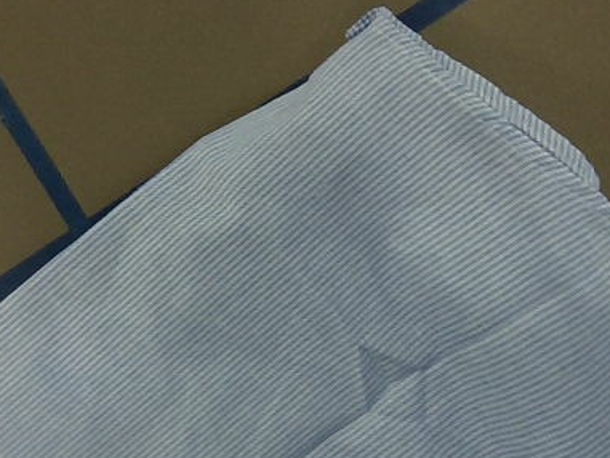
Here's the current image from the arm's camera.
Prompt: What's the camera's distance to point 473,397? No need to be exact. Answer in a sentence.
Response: Point 473,397 sits about 12 inches away.

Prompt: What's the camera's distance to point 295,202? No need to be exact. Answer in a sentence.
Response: Point 295,202 sits about 12 inches away.

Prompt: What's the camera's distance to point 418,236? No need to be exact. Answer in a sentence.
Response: Point 418,236 sits about 11 inches away.

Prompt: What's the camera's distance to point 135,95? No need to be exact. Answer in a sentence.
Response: Point 135,95 sits about 12 inches away.

